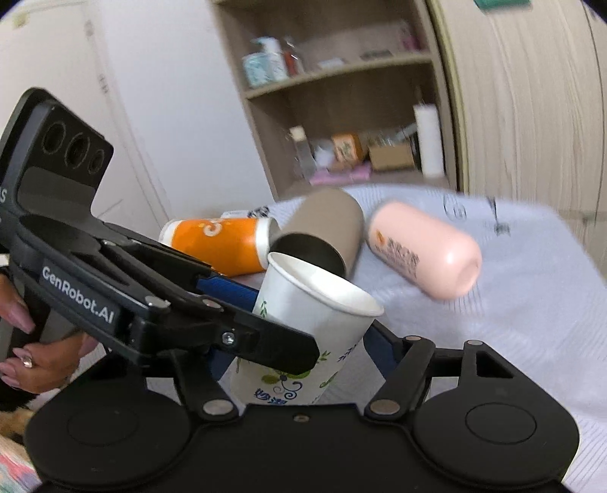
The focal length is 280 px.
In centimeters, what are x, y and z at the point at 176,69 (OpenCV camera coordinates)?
(-56.1, -85.7, 94.5)

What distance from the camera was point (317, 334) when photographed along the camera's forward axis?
0.109 meters

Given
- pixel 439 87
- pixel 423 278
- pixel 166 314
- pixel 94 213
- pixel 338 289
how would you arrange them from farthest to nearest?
pixel 94 213
pixel 439 87
pixel 423 278
pixel 338 289
pixel 166 314

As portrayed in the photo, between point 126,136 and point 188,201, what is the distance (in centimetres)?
50.4

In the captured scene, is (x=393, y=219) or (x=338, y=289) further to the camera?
(x=393, y=219)

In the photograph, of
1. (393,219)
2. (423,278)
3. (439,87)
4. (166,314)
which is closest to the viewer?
(166,314)

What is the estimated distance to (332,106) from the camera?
0.824 metres

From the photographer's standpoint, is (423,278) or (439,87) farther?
(439,87)

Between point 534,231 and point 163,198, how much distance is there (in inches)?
62.08

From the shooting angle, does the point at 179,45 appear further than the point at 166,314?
Yes

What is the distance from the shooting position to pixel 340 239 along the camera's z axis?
0.242m

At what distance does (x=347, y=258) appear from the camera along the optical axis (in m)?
0.242

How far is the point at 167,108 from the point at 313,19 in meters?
0.799

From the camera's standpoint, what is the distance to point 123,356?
7.0cm

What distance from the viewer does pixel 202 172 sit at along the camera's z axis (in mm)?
1252

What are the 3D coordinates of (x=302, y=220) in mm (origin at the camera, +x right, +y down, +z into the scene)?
(1, -37, 251)

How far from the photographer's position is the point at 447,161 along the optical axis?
23.49 inches

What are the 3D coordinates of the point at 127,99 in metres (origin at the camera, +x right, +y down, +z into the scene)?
(-0.916, -0.853, 1.084)

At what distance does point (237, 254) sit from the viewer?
0.306 meters

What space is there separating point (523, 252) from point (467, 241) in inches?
4.61

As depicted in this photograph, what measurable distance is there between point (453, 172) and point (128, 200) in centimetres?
137.9

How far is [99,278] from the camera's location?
68mm

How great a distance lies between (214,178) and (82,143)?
47.92 inches
